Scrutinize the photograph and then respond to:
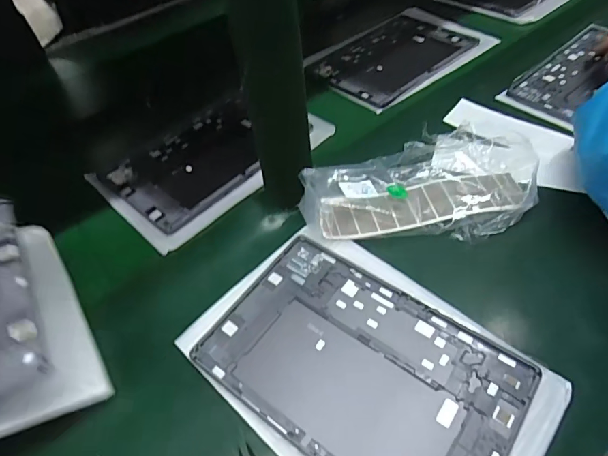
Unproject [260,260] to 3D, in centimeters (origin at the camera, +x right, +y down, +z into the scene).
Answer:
(-4.6, 3.4, 45.9)

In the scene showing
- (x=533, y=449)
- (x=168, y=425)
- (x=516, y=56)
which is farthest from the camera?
(x=516, y=56)

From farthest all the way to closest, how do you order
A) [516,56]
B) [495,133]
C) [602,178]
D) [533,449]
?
1. [516,56]
2. [495,133]
3. [602,178]
4. [533,449]

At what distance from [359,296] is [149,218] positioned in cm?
26.7

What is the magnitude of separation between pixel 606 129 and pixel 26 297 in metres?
0.531

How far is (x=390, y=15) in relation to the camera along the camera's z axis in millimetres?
828

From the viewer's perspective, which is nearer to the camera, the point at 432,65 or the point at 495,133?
the point at 495,133

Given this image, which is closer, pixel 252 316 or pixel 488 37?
pixel 252 316

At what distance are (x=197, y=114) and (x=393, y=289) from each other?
409mm

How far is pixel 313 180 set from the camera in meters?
0.471

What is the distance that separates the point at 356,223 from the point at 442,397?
0.650 ft

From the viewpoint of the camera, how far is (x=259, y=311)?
41.8 cm

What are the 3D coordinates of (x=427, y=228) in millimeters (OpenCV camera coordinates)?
(132, 0, 463)

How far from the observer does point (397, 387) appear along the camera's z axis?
14.31 inches

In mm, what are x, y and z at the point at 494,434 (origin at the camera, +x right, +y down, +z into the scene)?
(148, 160, 337)

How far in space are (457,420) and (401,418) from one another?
0.043m

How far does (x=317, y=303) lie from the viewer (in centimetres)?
41.8

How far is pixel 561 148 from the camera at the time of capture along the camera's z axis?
1.716 feet

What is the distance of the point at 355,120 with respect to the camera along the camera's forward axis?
610mm

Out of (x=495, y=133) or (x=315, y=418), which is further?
(x=495, y=133)

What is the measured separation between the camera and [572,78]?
63.5 centimetres

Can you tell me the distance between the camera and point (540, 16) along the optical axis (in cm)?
77.4

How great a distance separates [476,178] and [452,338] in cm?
20.6
